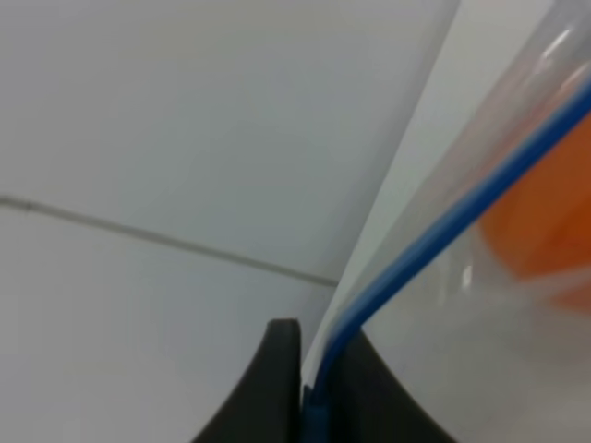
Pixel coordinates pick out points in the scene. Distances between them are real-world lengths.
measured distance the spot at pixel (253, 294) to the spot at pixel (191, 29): 0.191 meters
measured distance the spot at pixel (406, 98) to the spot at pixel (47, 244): 0.241 meters
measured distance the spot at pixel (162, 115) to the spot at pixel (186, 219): 0.074 meters
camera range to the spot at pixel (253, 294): 0.410 meters
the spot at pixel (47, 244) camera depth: 0.345 meters
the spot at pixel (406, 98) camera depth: 0.358 meters
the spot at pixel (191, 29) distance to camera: 0.304 meters
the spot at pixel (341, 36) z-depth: 0.326 meters
